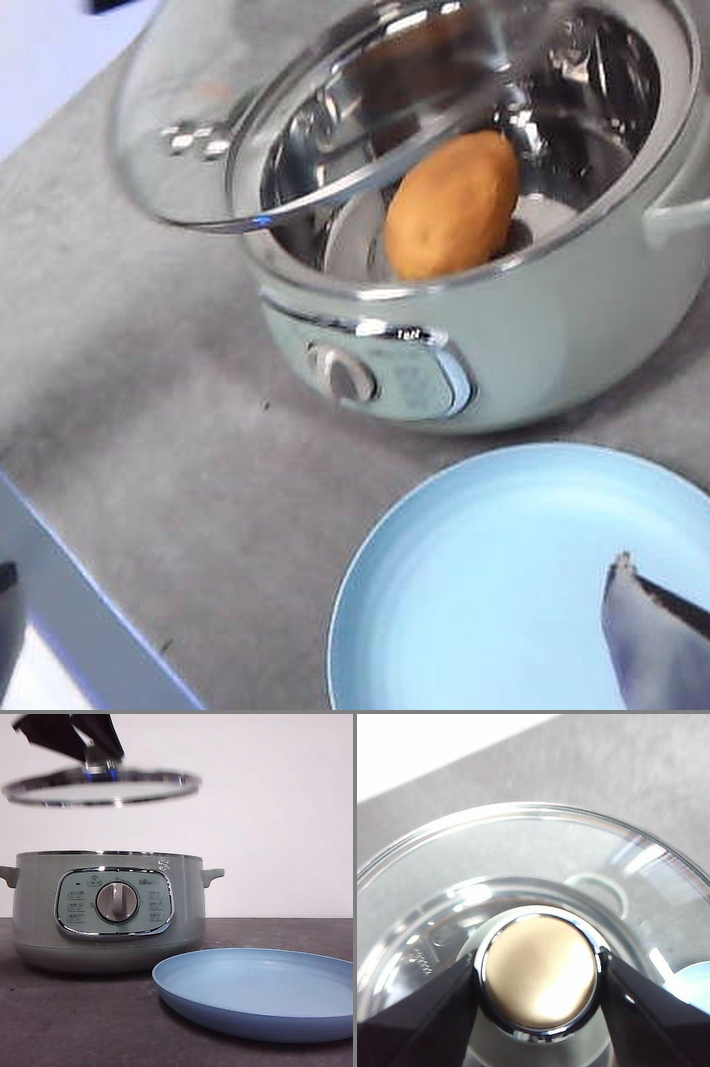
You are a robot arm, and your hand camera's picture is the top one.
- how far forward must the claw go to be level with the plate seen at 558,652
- I'd say 0.205 m.
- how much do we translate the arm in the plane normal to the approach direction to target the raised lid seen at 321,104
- Move 0.004 m to the right and 0.071 m up.
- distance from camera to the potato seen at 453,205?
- It's 0.423 m away.
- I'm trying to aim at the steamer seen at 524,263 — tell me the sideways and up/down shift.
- Correction is 0.087 m to the right and 0.010 m up.
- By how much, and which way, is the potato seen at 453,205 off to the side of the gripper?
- Something like 0.070 m to the right.
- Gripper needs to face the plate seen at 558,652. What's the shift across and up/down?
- Shift 0.111 m to the right and 0.164 m down.
